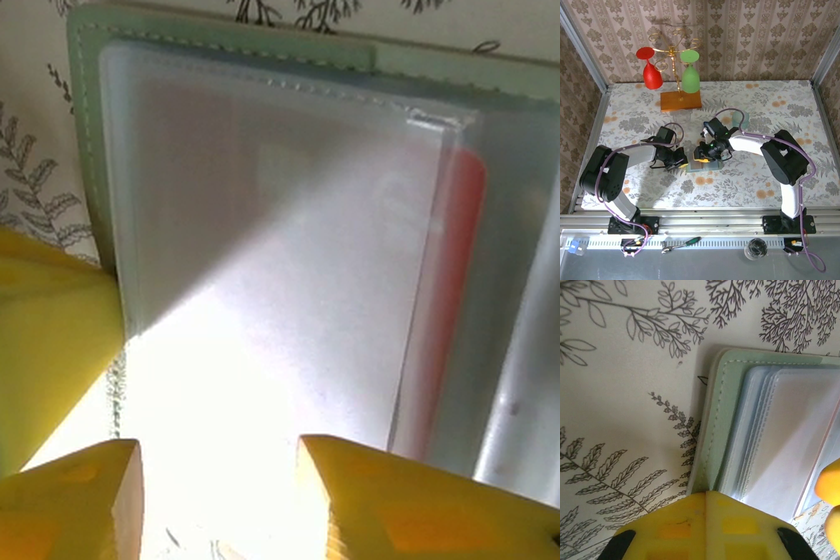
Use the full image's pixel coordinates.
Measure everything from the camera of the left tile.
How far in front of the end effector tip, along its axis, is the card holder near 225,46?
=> 1.3 inches in the pointing direction.
